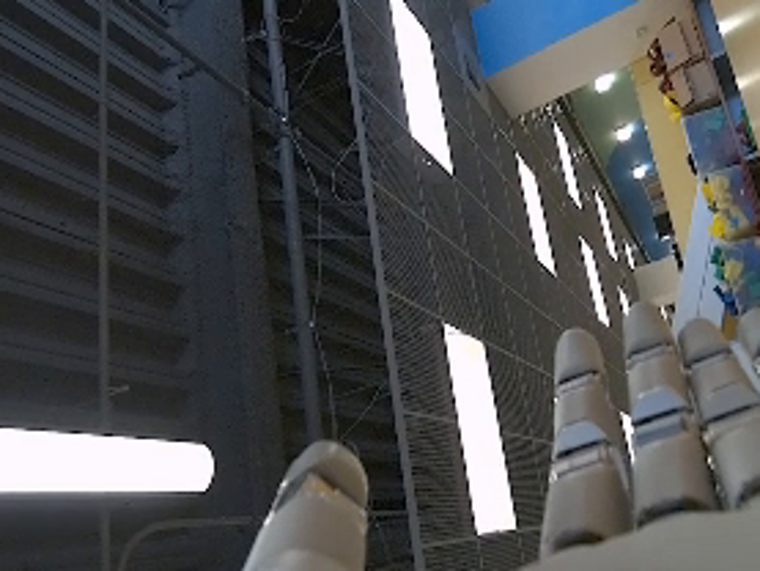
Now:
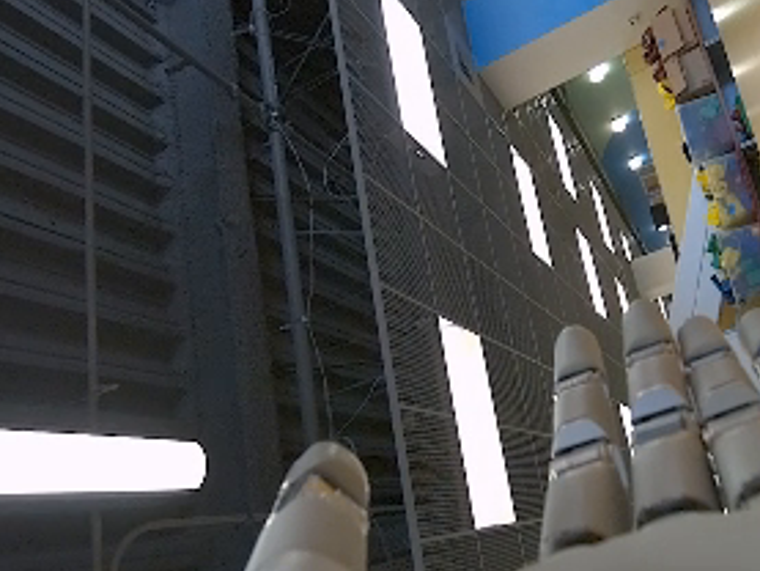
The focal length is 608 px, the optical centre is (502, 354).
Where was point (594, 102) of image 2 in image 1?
[599, 112]
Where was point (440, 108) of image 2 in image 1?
[447, 115]
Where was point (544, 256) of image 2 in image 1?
[548, 263]
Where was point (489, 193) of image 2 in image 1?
[495, 201]
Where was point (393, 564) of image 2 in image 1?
[394, 568]
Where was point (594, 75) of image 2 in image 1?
[600, 85]
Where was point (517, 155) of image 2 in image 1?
[522, 162]
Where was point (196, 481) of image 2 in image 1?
[202, 483]
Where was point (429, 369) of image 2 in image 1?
[432, 374]
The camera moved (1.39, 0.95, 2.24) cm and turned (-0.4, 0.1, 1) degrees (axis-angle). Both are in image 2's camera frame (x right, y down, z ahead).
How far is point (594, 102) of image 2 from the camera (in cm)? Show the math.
In image 1: (599, 112)
Lens distortion: small, but non-square pixels can throw off triangulation
Estimated depth ≈ 488.0 cm
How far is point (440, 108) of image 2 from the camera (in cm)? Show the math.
In image 1: (447, 115)
Lens distortion: small, but non-square pixels can throw off triangulation
Estimated depth ≈ 383.7 cm
